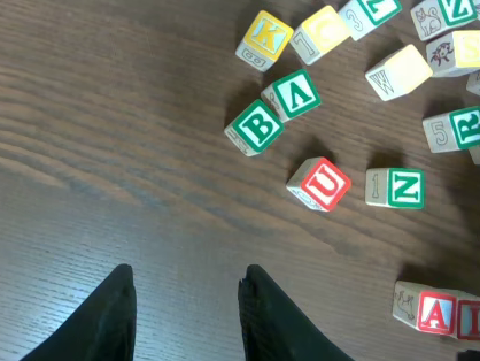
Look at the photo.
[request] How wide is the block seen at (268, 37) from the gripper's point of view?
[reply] 1.2 inches wide.
